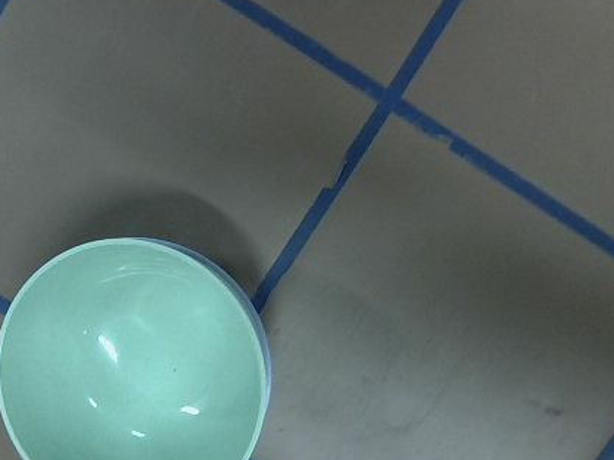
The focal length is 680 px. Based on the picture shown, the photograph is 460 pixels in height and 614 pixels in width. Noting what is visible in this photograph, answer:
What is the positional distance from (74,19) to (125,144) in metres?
0.084

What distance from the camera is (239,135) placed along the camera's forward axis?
430mm

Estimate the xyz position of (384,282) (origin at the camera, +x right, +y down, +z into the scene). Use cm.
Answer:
(4.9, 3.3, 43.4)

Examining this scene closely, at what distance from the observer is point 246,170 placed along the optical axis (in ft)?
1.413

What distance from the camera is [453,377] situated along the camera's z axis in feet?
1.432

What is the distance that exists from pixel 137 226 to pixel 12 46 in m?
0.138

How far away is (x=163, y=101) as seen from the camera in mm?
428

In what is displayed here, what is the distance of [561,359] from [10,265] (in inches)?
14.08

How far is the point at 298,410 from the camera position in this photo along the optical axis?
1.429 ft

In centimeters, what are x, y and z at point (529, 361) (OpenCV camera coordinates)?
(14.0, 8.3, 43.7)

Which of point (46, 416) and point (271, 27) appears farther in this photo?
point (271, 27)

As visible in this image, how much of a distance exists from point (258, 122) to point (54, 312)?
0.170 meters

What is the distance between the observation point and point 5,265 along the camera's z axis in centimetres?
42.9

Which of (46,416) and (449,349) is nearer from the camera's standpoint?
(46,416)

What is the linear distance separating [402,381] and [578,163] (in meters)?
0.173

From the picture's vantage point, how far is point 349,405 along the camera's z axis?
436 mm

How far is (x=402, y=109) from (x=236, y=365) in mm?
188

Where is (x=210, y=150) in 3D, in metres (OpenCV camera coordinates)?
(-0.061, -0.050, 0.430)

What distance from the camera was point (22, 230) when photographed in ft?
1.407

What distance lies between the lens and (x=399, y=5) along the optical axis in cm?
42.9
